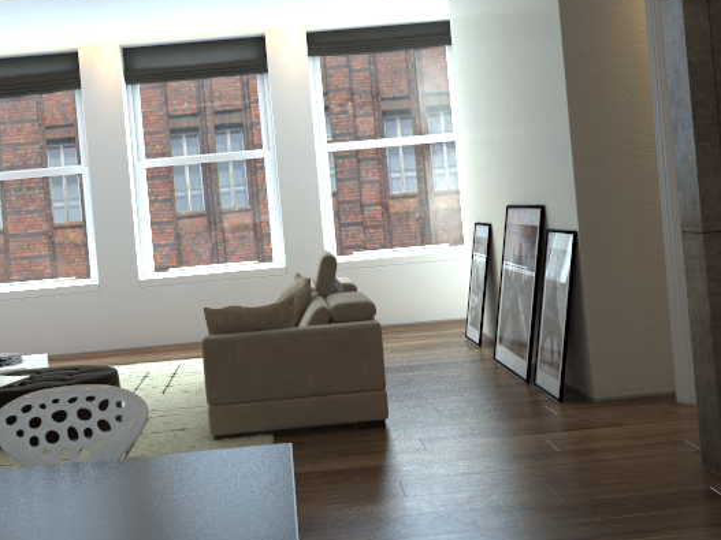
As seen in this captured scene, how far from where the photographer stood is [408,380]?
333 inches

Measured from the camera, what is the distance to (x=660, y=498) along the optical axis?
194 inches

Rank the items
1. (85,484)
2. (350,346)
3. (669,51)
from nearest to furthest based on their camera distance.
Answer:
(85,484)
(669,51)
(350,346)

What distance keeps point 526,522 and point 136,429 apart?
1.93 m

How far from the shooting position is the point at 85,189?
1209 cm

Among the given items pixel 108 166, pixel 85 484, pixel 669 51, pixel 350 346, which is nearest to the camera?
pixel 85 484

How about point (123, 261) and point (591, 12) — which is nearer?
point (591, 12)

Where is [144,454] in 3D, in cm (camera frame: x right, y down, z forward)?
(-116, 98, 650)

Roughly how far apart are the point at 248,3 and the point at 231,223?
2.82 meters

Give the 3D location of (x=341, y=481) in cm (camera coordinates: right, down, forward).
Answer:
(-9, 97, 562)

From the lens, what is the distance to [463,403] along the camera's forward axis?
7.38 m

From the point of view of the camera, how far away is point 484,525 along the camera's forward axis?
4722 millimetres

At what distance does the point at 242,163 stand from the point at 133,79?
4.52ft

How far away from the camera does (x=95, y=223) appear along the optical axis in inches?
464

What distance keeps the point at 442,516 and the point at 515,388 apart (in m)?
2.94

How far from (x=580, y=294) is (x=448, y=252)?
4.91m

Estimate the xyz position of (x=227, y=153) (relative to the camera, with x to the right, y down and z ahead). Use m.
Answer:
(-1.35, -1.18, 12.21)

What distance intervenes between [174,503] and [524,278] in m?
6.07

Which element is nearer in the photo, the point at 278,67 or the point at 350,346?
the point at 350,346

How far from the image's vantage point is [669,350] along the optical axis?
23.4ft

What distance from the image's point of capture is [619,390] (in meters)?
7.13

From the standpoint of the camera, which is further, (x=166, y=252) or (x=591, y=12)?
(x=166, y=252)

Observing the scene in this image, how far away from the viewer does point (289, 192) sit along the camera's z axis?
11.9m
